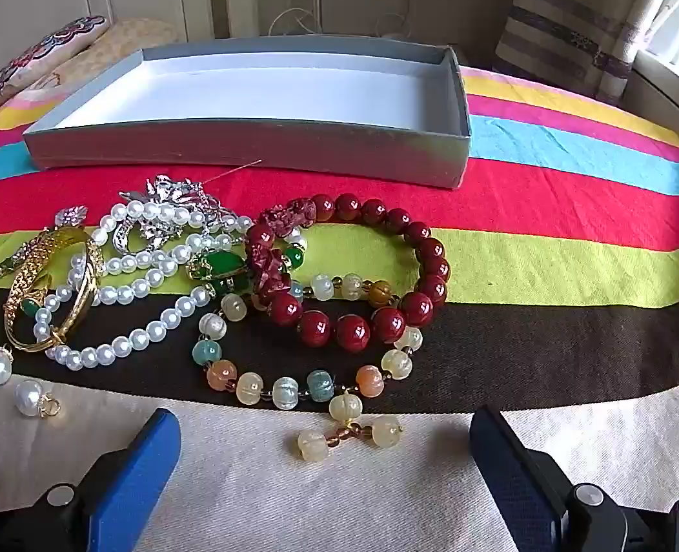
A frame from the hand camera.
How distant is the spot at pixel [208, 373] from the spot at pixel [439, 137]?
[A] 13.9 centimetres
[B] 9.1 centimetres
A
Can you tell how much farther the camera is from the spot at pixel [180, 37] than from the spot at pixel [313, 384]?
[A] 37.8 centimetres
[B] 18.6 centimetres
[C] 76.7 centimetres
C
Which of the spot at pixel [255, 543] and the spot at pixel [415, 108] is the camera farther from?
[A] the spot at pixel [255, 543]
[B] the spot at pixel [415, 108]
B
